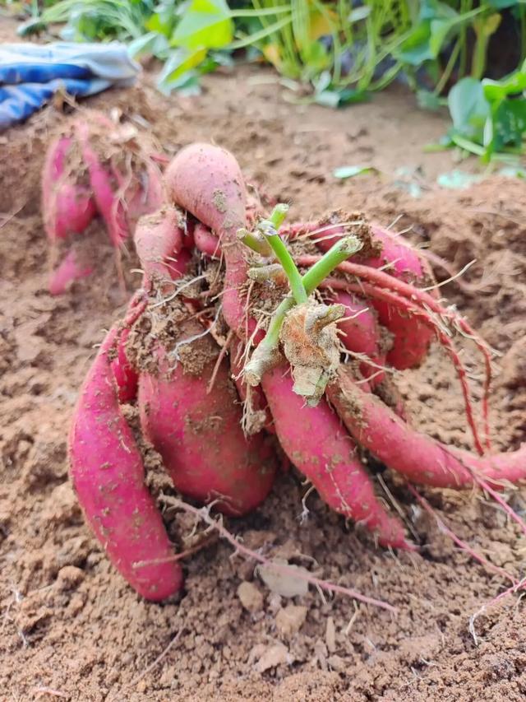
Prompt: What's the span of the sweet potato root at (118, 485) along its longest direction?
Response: I'd say 6.2 in.

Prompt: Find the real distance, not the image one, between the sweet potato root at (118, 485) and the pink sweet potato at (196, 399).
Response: It's about 2.7 in.

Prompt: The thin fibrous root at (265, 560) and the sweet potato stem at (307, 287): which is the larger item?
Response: The thin fibrous root is bigger.

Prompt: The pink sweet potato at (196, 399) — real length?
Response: Somewhere around 7.3 in.

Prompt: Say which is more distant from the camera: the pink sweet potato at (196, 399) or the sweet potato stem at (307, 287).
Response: The pink sweet potato sits farther back.

